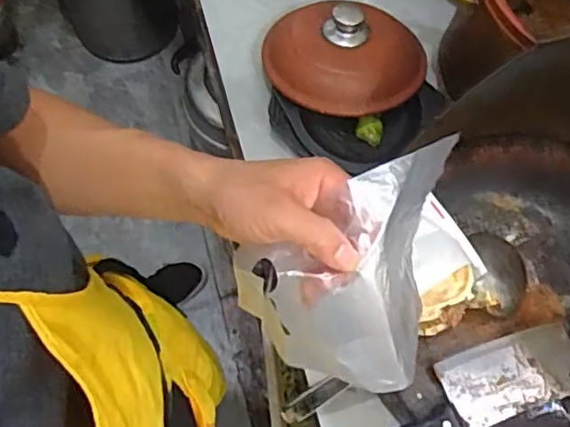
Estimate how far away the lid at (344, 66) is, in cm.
78.0
